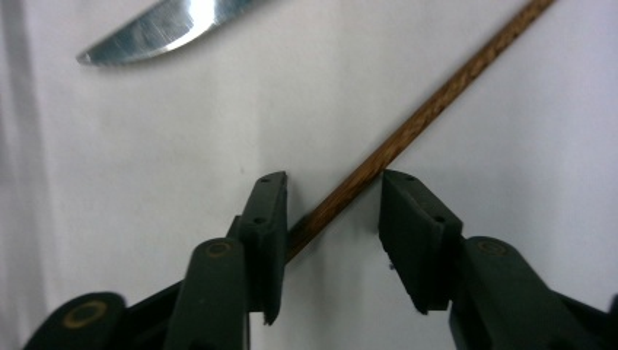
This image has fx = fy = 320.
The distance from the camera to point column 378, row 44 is 102 millimeters.
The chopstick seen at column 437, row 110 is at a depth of 104 millimeters.
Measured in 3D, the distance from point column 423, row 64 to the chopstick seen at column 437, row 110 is 15 millimeters.
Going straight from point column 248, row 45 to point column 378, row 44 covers 42 millimeters.
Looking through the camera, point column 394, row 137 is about 105 millimeters away.
